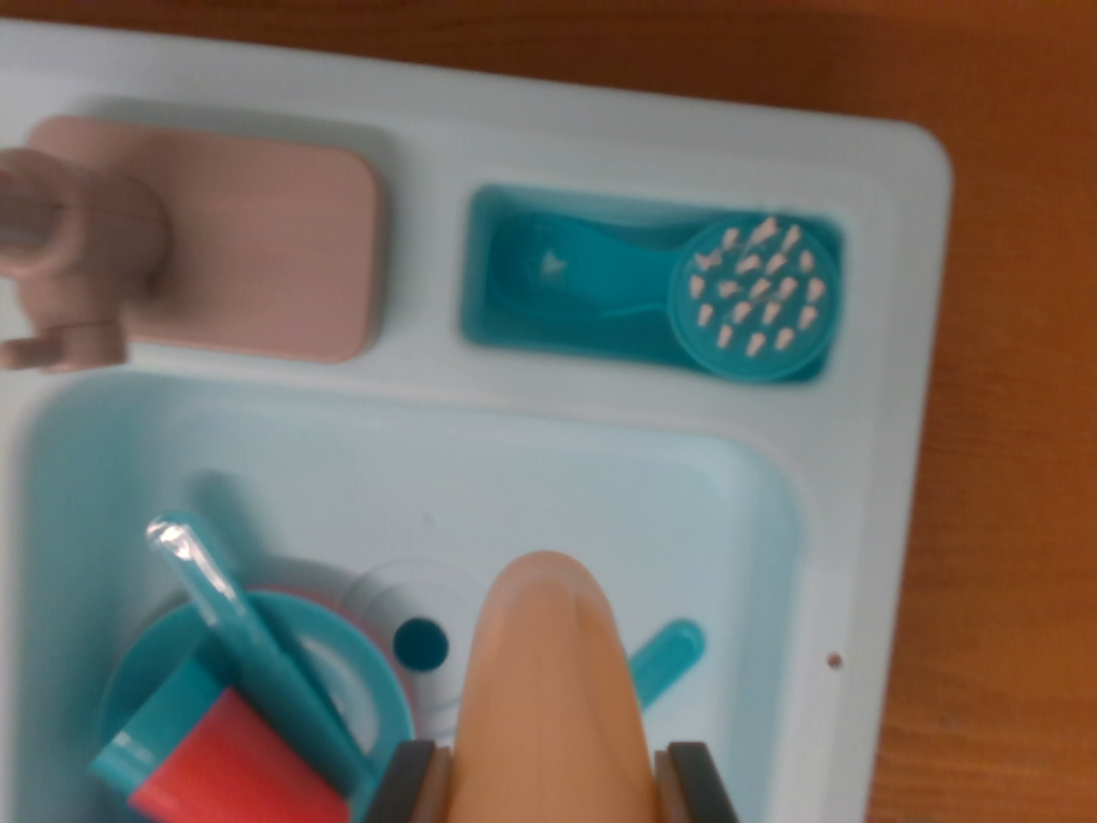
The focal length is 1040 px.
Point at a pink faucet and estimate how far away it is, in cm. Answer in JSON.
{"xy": [77, 232], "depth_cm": 20.3}
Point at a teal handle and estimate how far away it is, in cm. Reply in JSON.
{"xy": [669, 657], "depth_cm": 32.6}
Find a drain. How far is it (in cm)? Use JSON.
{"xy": [420, 647], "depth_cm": 33.5}
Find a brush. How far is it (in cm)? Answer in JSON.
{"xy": [755, 292], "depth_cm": 24.7}
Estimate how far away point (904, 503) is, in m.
0.262
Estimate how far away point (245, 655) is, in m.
0.317
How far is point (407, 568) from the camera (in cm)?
33.2
